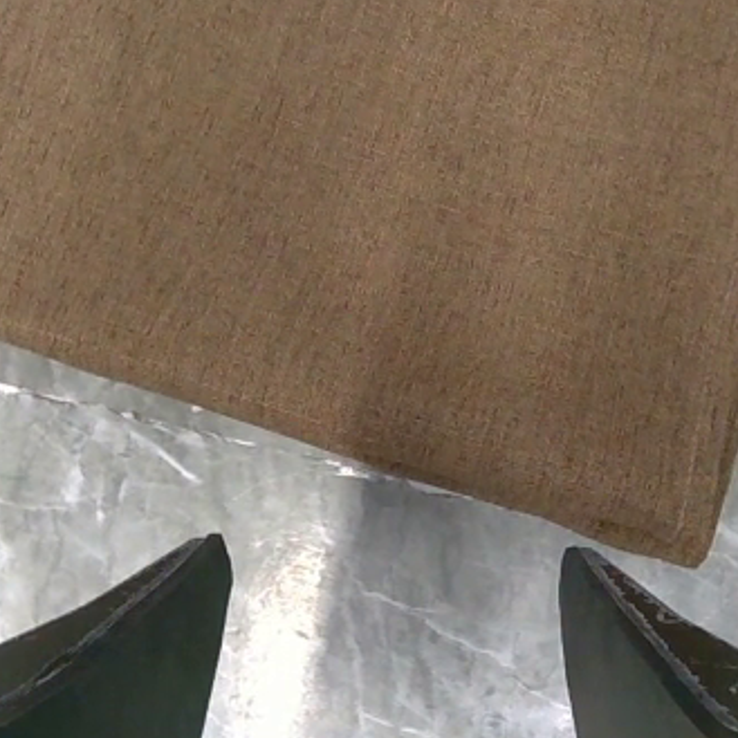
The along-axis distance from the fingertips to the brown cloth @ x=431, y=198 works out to 13.5 centimeters.
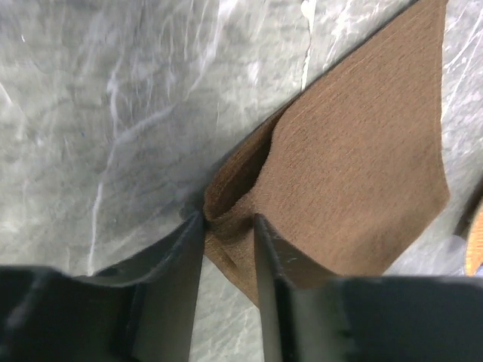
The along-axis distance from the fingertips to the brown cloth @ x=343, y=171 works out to 7.0 centimeters.
